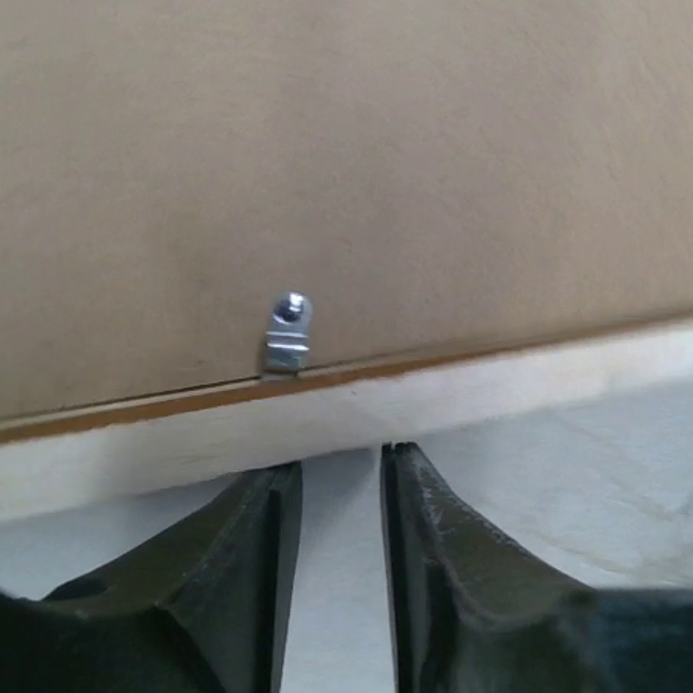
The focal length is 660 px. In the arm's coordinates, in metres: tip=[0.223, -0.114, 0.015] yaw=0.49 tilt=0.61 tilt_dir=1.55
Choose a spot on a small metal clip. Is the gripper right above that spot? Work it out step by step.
Small metal clip: pixel (293, 310)
Where the gripper would land: (341, 456)
Error right in the picture ≈ -0.010 m
Error up in the picture ≈ 0.035 m
Picture right, in the arm's axes = (cos(yaw), sin(yaw)) = (cos(0.49), sin(0.49)) = (0.882, 0.471)
Picture up, in the arm's axes = (-sin(yaw), cos(yaw)) = (-0.471, 0.882)
Move = error right × picture right + error up × picture up = -0.010 × (0.882, 0.471) + 0.035 × (-0.471, 0.882) = (-0.025, 0.026) m
Goal = tip + move = (0.223, -0.114) + (-0.025, 0.026) = (0.198, -0.088) m
Length of the move = √((-0.025)² + 0.026²) = 0.036 m
Lined up (within 0.02 m)? 0.036 ≥ 0.02, so no
